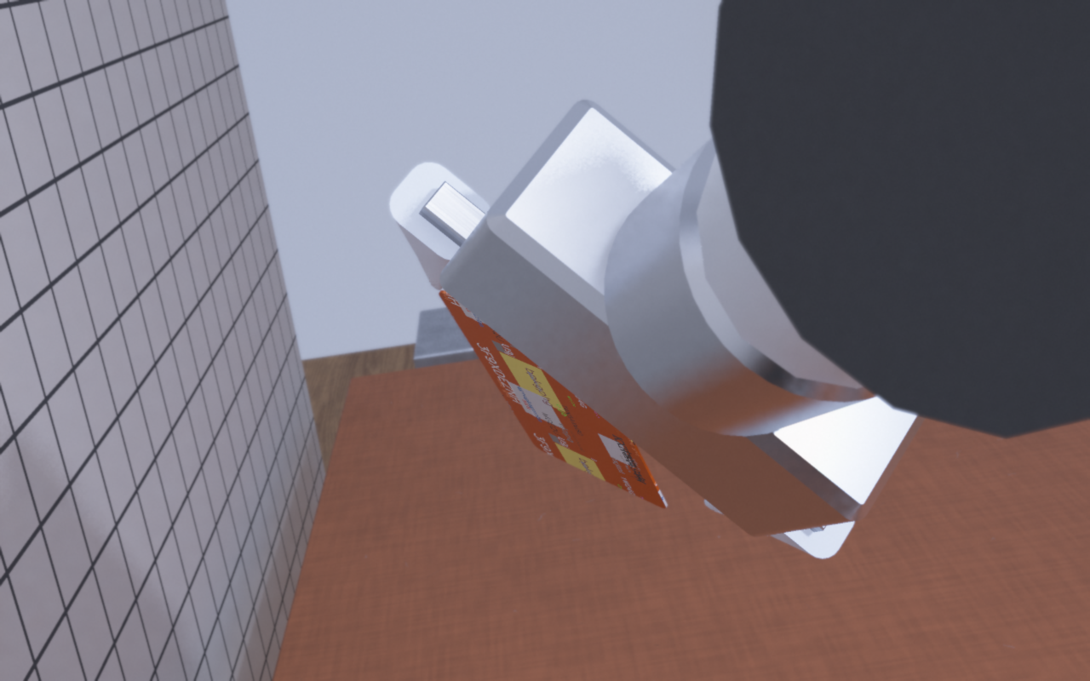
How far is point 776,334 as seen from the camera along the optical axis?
20.6 centimetres

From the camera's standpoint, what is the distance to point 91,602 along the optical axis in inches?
24.67

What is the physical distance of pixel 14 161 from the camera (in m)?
0.61

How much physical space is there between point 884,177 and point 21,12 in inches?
24.01

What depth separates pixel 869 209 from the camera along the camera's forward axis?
0.480ft

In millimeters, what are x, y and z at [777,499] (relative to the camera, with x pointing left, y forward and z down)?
(-51, 280, 35)

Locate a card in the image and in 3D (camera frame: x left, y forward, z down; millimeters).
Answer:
(556, 412), at (-3, 384, 22)

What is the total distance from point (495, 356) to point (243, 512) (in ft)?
2.06

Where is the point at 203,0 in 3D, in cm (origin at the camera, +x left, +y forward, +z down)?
(28.7, 107.9, -28.5)

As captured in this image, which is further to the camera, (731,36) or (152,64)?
(152,64)

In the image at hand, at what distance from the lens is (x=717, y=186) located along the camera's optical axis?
0.689ft

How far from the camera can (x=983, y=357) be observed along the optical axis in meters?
0.14

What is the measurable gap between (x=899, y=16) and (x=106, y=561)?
600mm

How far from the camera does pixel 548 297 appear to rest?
0.27 meters

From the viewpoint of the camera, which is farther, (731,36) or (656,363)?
(656,363)

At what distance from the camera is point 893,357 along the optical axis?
150 millimetres

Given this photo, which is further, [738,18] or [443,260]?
[443,260]

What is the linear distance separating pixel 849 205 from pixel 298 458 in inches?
42.74
